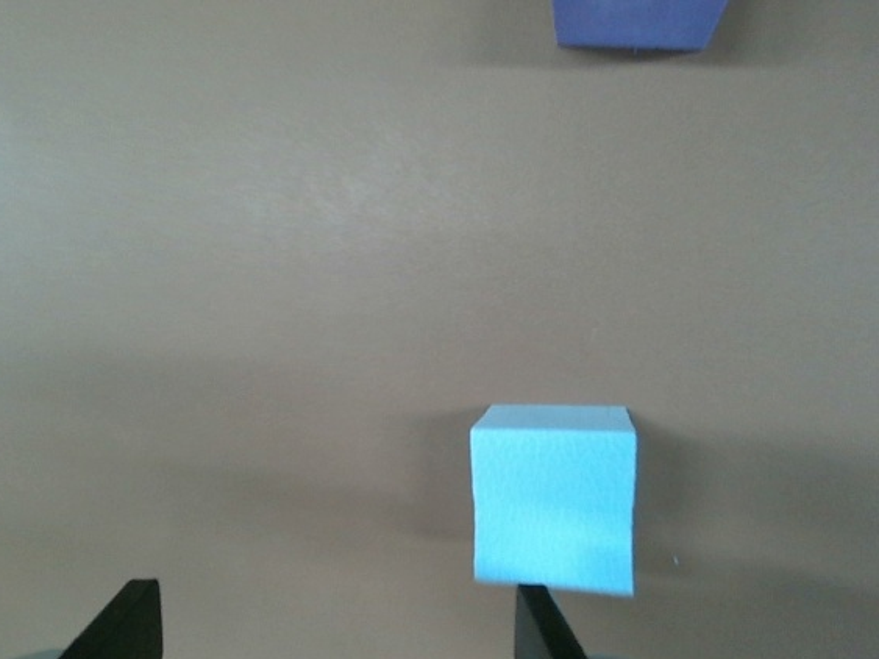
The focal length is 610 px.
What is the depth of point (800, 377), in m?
0.247
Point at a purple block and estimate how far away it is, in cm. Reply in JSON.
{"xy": [640, 24], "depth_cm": 22.7}
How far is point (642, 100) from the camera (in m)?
0.253
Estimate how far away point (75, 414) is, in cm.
36.0
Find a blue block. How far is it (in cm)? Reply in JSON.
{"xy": [555, 497], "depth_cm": 21.8}
